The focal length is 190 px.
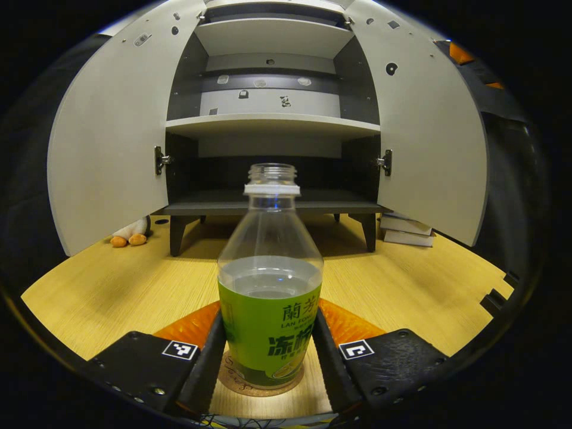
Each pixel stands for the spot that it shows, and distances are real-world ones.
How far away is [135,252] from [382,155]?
0.642 m

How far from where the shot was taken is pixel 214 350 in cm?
7.5

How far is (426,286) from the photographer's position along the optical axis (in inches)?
10.80

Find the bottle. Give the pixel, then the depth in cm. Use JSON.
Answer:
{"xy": [270, 286], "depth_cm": 8.4}

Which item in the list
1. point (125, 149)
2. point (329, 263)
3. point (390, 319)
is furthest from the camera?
point (329, 263)

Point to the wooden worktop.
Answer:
(103, 286)

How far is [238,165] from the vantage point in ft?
1.860

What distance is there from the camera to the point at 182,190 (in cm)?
42.2

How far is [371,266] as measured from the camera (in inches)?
14.42

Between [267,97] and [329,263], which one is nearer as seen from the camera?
[329,263]

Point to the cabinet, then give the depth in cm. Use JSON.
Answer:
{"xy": [270, 125], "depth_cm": 36.3}

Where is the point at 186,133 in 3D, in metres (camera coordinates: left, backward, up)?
(0.230, -0.366, 0.220)

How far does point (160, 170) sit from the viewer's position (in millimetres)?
294

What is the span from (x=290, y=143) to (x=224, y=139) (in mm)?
207

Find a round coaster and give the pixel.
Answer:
[260,387]

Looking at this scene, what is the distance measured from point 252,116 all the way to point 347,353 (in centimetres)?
37.7

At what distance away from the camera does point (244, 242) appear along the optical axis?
94 mm

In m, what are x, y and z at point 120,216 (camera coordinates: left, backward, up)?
(0.230, -0.192, -0.002)

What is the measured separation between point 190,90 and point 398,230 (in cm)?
75.6

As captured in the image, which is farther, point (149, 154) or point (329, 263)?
point (329, 263)

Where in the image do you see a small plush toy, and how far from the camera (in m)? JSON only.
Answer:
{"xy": [130, 232], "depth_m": 0.405}

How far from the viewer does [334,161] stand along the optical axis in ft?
1.967
